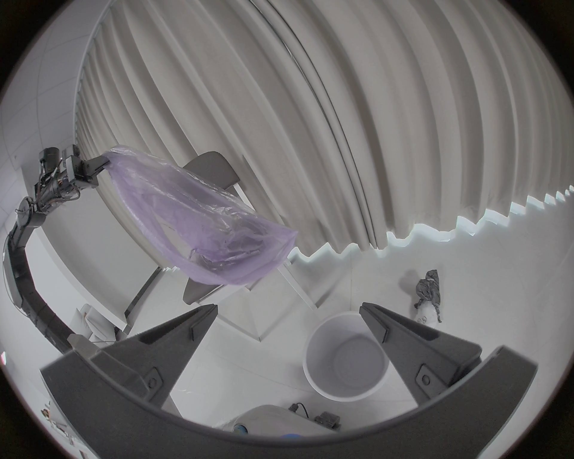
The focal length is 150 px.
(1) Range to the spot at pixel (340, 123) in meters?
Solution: Approximately 0.447m
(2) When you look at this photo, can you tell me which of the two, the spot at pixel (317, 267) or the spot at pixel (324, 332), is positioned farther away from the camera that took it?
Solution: The spot at pixel (317, 267)
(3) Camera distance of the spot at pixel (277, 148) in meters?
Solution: Approximately 0.654m
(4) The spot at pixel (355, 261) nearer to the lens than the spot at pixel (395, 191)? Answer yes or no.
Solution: No
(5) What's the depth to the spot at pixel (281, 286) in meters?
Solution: Approximately 0.899m
